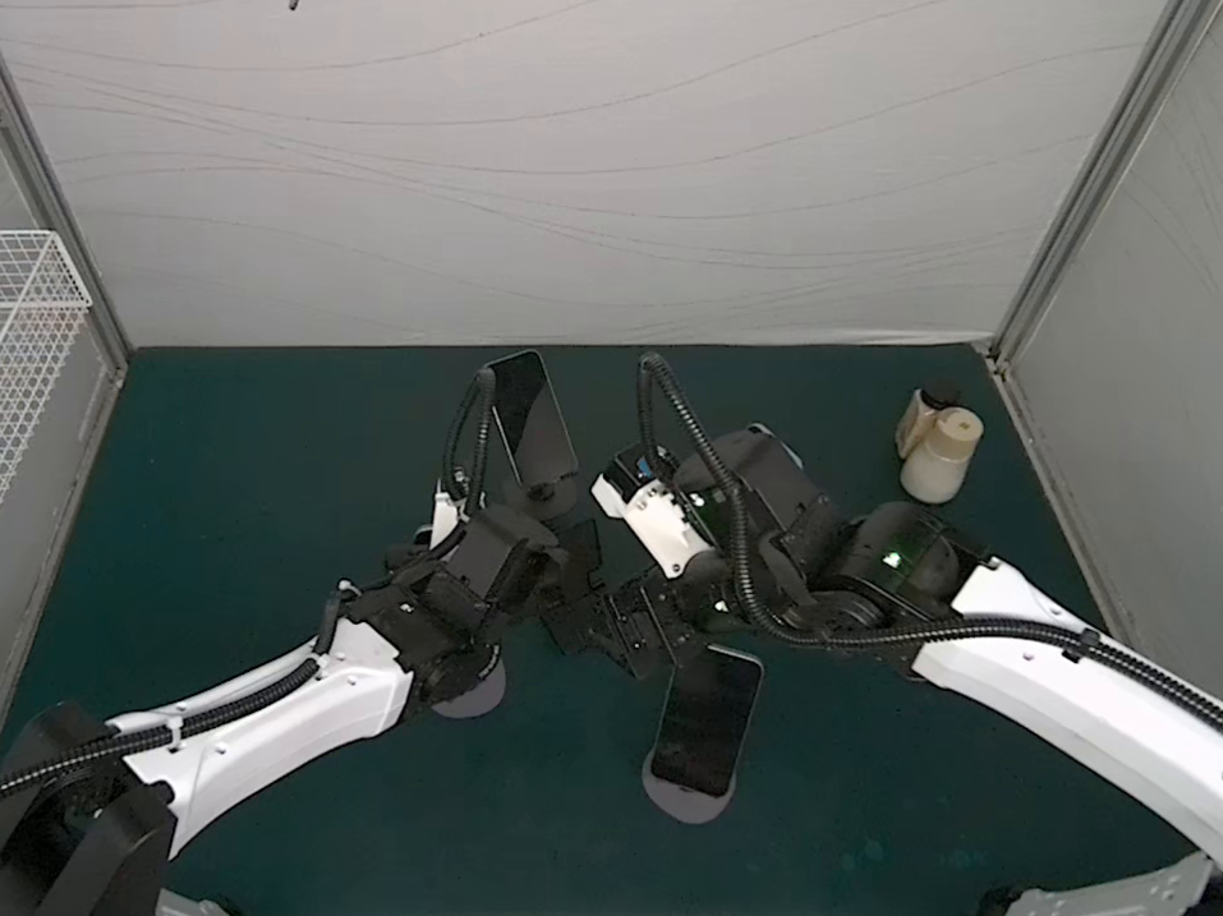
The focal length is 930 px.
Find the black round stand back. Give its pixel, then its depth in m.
(532, 501), 1.093 m
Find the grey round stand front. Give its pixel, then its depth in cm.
(697, 806), 85.4 cm
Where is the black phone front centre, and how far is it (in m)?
(725, 687), 0.745 m
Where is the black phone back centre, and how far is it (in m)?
(520, 387), 1.022 m
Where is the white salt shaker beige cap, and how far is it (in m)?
(936, 473), 1.063 m
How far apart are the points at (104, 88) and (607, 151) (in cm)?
54.2
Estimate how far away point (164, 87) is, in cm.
97.7
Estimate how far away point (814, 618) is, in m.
0.515
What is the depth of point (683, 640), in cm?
64.0
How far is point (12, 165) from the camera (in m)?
1.022
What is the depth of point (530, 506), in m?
1.098
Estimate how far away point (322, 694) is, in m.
0.538
